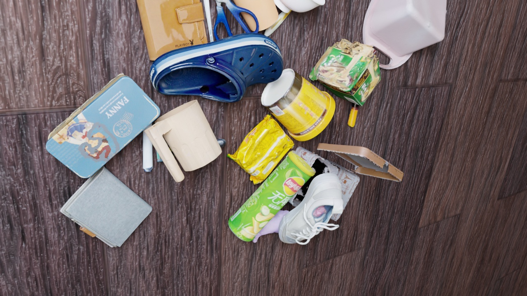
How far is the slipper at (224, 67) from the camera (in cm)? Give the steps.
Edge pixels: (153, 87), (282, 56)
True span across the view ≈ 23.2 cm
Apparent span = √((282 − 153)² + (87 − 56)²) = 133 px
Focal length ≈ 380 px
Depth = focal length × true span / apparent span = 380 × 23.2 / 133 = 66.3 cm
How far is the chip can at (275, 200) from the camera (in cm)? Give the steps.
Edge pixels: (305, 160), (234, 235)
True span across the view ≈ 22.3 cm
Apparent span = √((305 − 234)² + (235 − 160)²) = 103 px
Depth = focal length × true span / apparent span = 380 × 22.3 / 103 = 82.3 cm
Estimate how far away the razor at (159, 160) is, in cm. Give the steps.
Edge pixels: (156, 157), (225, 142)
True span across the view ≈ 13.8 cm
Apparent span = √((225 − 156)² + (157 − 142)²) = 71 px
Depth = focal length × true span / apparent span = 380 × 13.8 / 71 = 73.9 cm
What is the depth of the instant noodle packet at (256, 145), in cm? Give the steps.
Edge pixels: (282, 128), (241, 168)
True span across the view ≈ 12.3 cm
Apparent span = √((282 − 241)² + (168 − 128)²) = 57 px
Depth = focal length × true span / apparent span = 380 × 12.3 / 57 = 82.0 cm
